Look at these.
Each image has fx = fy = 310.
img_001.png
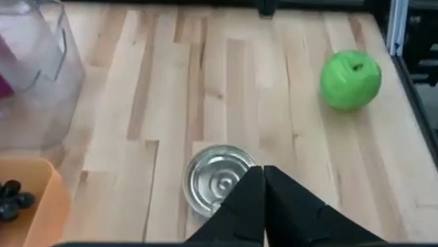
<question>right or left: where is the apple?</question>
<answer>right</answer>
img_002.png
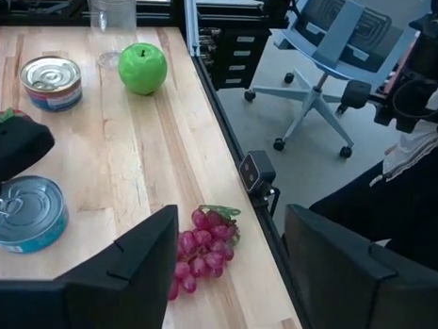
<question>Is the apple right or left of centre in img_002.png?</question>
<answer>left</answer>
